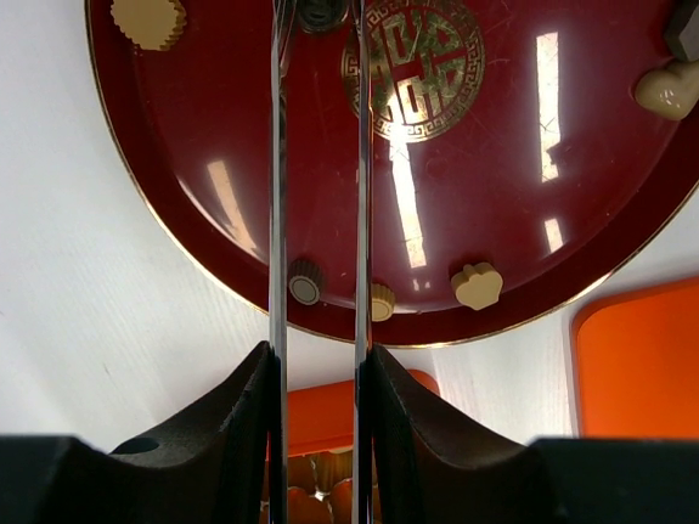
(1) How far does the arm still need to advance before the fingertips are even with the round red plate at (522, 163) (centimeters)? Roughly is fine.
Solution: It's 13 cm.
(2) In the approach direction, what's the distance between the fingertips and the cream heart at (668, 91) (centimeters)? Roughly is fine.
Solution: 13 cm ahead.
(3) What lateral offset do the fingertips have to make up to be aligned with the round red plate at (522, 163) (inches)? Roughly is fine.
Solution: Something like 4 in to the right.
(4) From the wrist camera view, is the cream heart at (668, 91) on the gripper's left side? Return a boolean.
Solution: False
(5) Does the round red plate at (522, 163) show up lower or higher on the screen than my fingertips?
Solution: The round red plate at (522, 163) is higher in the photo.
